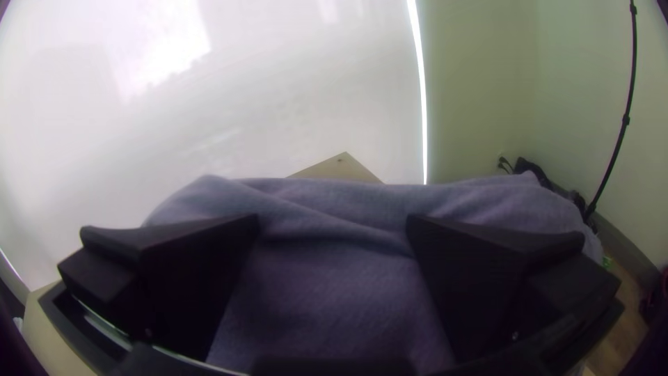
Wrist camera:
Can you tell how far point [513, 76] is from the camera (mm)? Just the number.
793
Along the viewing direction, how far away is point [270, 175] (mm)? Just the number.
506
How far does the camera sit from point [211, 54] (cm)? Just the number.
35.9
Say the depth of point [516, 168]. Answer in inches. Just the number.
44.4
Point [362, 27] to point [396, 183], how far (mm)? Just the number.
451
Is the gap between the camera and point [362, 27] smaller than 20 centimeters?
no
